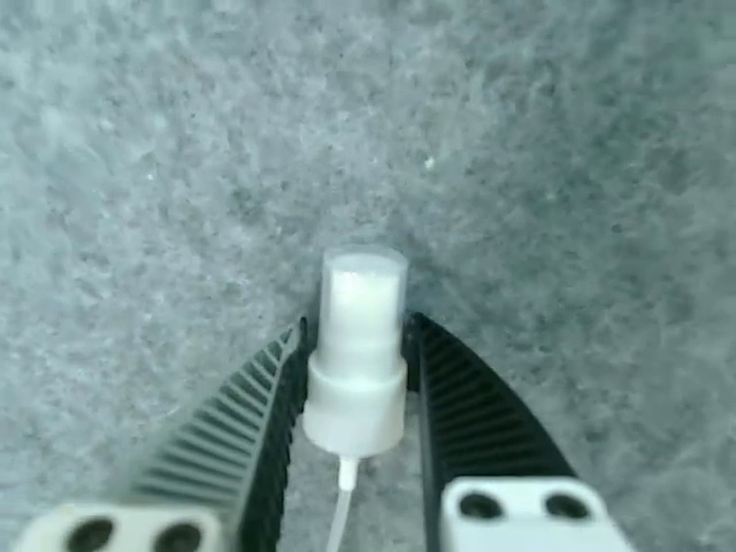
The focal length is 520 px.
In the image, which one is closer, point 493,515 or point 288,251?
point 493,515

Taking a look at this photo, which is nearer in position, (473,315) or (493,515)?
(493,515)

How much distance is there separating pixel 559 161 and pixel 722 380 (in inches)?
2.83

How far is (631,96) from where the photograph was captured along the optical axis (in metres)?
0.100

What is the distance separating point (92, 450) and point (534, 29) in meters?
0.136

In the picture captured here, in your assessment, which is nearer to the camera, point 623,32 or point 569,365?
point 623,32

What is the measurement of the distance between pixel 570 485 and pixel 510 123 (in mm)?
65

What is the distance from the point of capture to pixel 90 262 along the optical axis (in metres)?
0.110

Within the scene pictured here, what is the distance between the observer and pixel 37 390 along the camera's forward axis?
0.397 ft

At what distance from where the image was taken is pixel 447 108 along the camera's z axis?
99mm

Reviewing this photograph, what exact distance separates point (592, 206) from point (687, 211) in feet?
0.066

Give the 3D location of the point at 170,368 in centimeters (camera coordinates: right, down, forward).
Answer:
(-4.6, 2.1, 12.1)

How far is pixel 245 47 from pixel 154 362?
0.072 metres

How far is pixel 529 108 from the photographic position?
0.100 meters

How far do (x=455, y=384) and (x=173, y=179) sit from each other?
7.0 centimetres

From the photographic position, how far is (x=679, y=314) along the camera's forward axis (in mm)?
119

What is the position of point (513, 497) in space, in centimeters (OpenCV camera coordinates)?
(2.1, 3.1, 7.4)

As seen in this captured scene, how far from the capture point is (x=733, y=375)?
126 mm

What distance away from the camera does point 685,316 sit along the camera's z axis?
120mm

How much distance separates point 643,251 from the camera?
0.112 meters

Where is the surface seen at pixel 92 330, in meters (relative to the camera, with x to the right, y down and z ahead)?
(-0.061, 0.011, 0.116)
